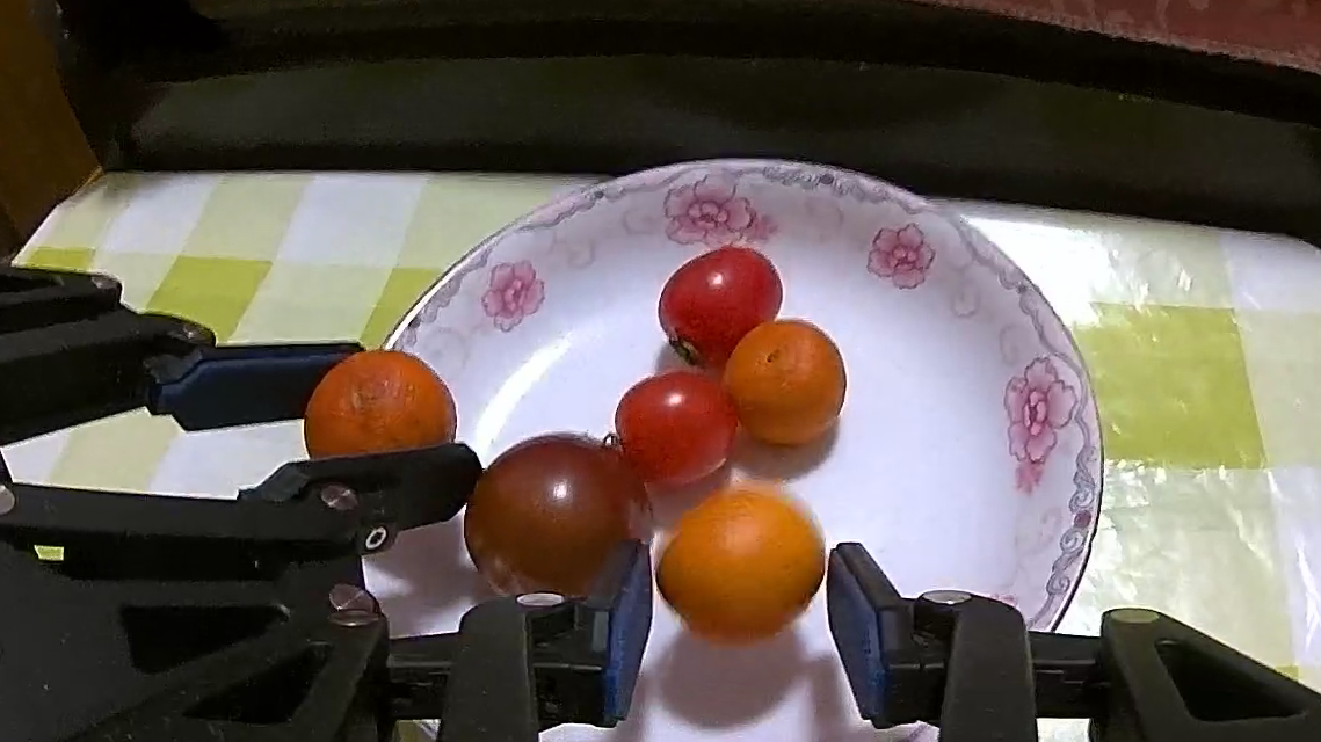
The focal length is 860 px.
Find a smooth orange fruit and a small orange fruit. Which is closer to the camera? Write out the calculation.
Smooth orange fruit: pixel (740, 564), depth ≈ 14.0 cm
Small orange fruit: pixel (379, 402), depth ≈ 17.0 cm
Depths: 14.0 < 17.0
Answer: smooth orange fruit
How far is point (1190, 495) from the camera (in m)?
0.202
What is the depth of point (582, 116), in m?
0.285
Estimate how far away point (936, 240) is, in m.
0.229
